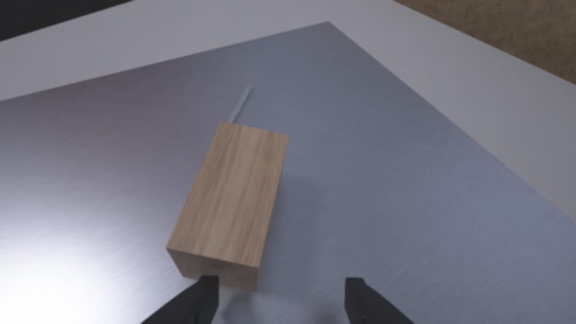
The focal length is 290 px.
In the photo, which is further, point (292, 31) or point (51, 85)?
point (292, 31)

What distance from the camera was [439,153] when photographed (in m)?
0.283

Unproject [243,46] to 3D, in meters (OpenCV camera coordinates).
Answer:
(-0.053, -0.137, 0.350)

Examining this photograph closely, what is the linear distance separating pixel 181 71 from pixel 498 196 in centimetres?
32.7

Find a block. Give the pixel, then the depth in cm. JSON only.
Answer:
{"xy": [230, 207], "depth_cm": 16.6}

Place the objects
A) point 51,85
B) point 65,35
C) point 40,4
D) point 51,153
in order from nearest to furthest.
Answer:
point 51,153, point 51,85, point 65,35, point 40,4

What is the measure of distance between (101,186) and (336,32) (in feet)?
1.077

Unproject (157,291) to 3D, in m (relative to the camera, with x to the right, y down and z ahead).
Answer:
(-0.082, 0.080, 0.184)

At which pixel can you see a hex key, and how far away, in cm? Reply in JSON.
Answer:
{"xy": [240, 103], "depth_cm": 28.5}

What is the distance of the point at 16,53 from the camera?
298 millimetres

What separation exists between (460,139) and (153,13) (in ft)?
1.274

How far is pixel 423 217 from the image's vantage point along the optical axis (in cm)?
23.8

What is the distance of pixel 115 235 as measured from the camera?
0.659 feet

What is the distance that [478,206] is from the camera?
0.251 meters

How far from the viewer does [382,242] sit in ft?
0.725

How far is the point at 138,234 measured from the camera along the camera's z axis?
20.3 cm

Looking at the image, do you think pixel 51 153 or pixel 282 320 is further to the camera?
pixel 51 153

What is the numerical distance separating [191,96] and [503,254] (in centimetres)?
30.0

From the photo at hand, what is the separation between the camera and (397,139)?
287 millimetres
